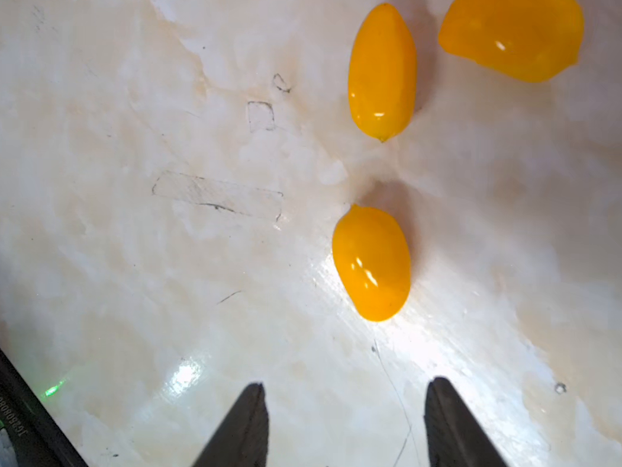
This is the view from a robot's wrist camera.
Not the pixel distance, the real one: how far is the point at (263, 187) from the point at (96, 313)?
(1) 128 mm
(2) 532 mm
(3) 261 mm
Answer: (1) 128 mm
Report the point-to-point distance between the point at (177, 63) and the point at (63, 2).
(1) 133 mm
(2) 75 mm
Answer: (2) 75 mm
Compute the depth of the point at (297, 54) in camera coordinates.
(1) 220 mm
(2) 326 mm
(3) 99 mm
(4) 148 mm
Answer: (4) 148 mm
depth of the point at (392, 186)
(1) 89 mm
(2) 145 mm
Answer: (2) 145 mm
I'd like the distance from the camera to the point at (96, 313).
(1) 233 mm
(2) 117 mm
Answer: (1) 233 mm
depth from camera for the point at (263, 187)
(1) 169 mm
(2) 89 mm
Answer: (1) 169 mm
